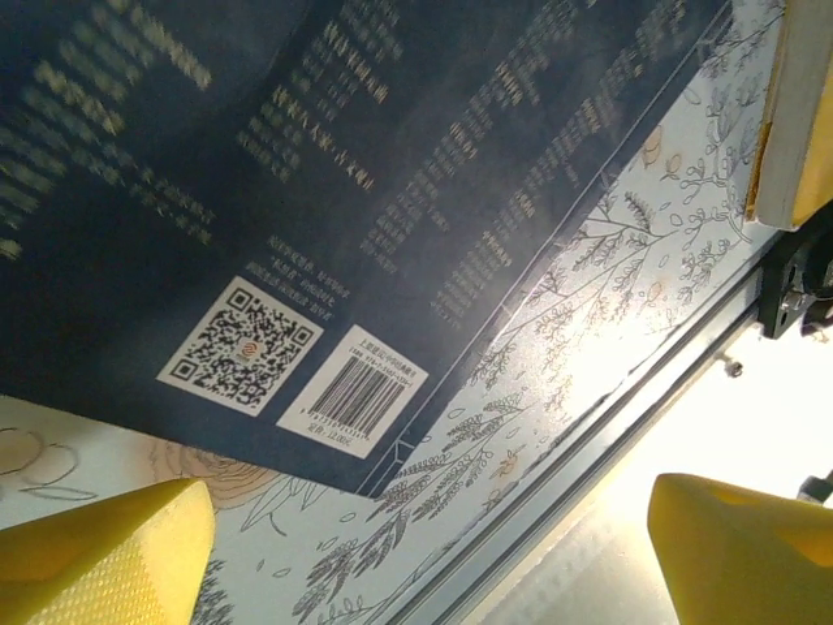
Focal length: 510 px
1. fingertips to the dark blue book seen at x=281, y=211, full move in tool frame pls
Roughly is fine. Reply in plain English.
You'd move 3 cm to the left, 5 cm up and 3 cm forward.
